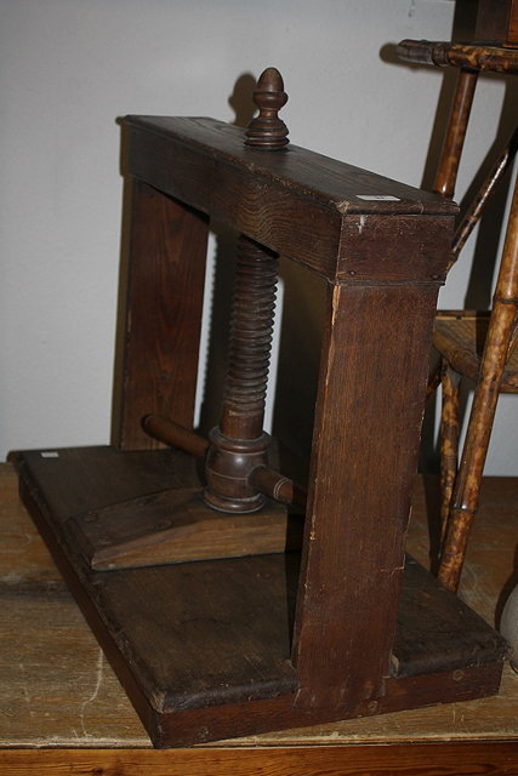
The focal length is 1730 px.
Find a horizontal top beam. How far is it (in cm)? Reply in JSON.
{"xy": [288, 197], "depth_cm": 145.8}
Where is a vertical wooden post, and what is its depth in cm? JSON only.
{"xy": [359, 491], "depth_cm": 145.5}
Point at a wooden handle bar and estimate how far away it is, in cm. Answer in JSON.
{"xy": [200, 449], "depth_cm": 184.1}
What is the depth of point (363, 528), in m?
1.47
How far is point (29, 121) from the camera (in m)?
1.95
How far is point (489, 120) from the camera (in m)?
2.08
